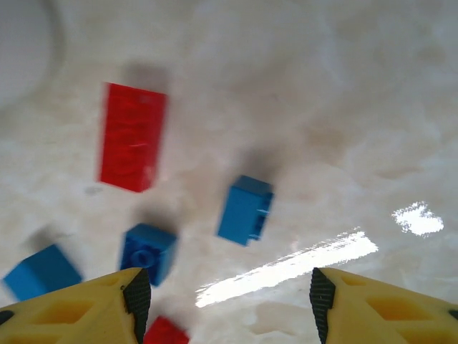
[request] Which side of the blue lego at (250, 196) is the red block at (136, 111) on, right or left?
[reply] left
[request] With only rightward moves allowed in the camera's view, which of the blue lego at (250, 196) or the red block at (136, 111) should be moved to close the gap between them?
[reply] the red block
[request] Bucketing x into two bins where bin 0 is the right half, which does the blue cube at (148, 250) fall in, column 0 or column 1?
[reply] column 1
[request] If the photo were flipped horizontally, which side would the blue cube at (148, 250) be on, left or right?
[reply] right
